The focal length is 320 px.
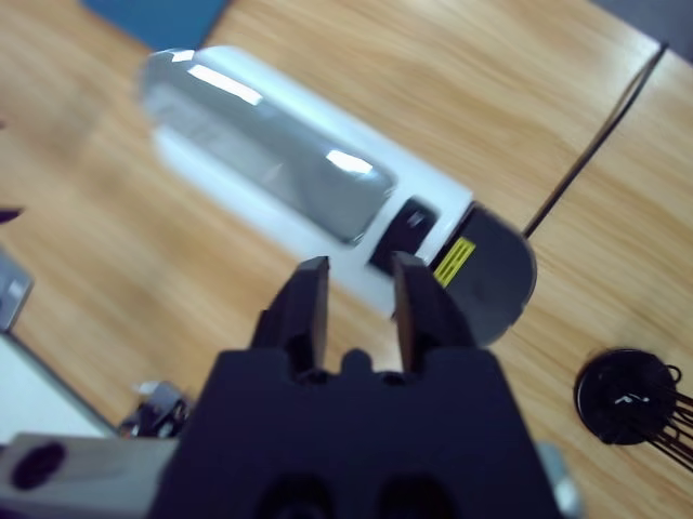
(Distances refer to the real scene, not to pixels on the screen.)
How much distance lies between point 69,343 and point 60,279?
0.313 ft

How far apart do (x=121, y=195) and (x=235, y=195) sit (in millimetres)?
358

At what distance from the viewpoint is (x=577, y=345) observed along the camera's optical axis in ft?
1.231

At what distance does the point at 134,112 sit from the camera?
442 mm

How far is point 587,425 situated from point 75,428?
0.701 meters

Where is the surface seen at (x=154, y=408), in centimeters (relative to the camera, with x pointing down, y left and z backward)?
(18.3, 27.4, -43.7)

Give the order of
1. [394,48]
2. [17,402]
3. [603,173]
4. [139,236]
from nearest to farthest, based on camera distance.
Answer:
[603,173], [394,48], [139,236], [17,402]

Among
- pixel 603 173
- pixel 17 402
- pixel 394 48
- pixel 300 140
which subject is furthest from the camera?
pixel 17 402

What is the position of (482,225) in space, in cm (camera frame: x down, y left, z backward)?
(-3.4, -8.8, -22.4)

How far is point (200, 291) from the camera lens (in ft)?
1.434

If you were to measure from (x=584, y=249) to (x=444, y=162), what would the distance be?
0.190 metres

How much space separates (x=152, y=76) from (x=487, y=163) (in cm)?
33.9

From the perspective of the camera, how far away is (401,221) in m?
0.178

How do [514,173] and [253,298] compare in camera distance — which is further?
[253,298]

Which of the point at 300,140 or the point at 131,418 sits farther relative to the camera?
the point at 131,418

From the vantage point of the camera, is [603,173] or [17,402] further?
[17,402]

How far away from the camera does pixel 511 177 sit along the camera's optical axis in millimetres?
379

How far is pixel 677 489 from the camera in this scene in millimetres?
362

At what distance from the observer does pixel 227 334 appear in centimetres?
43.3

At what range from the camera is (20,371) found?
48.3 centimetres

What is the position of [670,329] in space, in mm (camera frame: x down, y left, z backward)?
(62, -362, -360)

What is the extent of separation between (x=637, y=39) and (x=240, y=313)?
581 millimetres

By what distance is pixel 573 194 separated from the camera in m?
0.370
